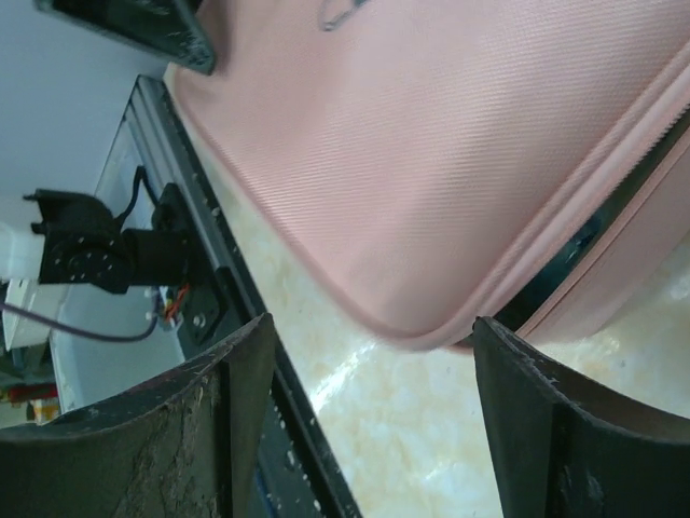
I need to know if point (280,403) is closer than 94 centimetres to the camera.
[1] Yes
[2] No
1
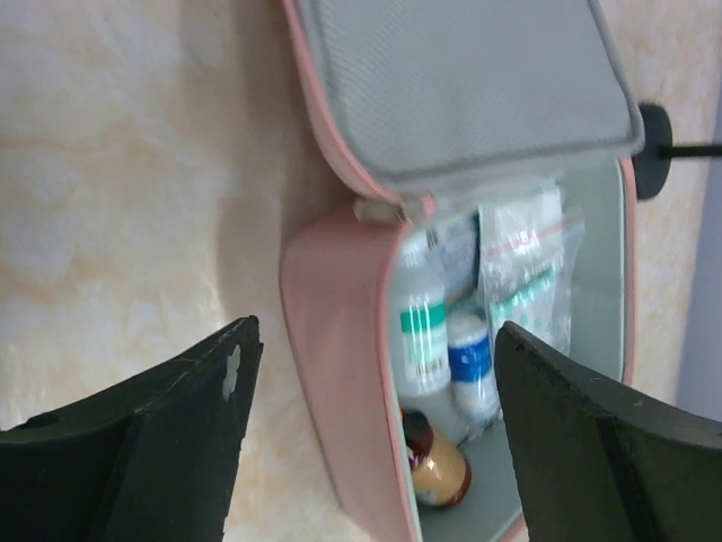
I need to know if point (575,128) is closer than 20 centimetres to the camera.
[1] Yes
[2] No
2
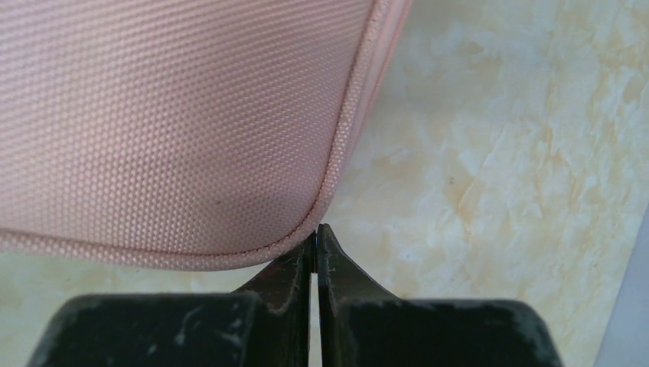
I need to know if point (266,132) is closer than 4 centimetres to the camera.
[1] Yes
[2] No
2
